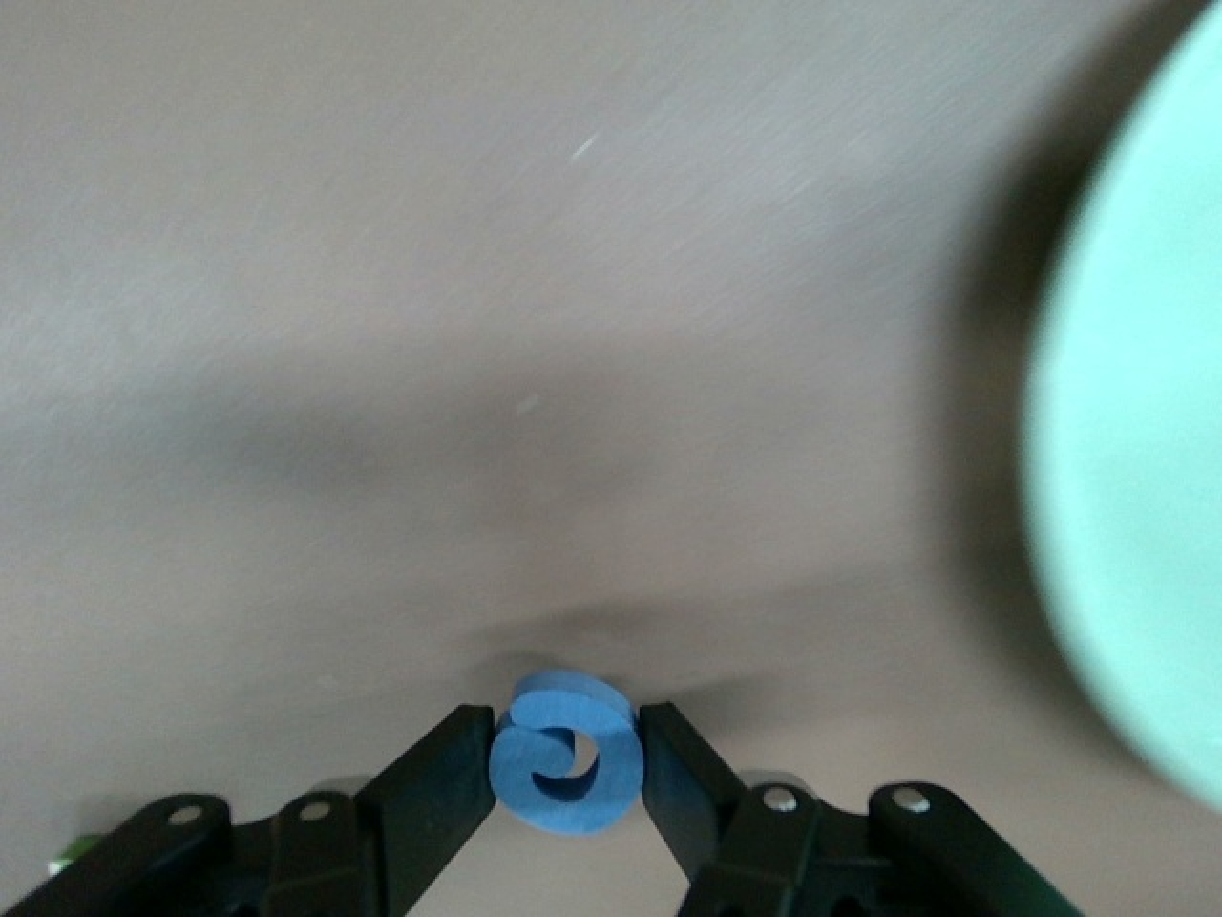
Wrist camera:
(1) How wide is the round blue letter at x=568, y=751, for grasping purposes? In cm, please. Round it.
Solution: about 3 cm
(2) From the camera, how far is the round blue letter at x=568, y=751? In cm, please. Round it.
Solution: about 14 cm
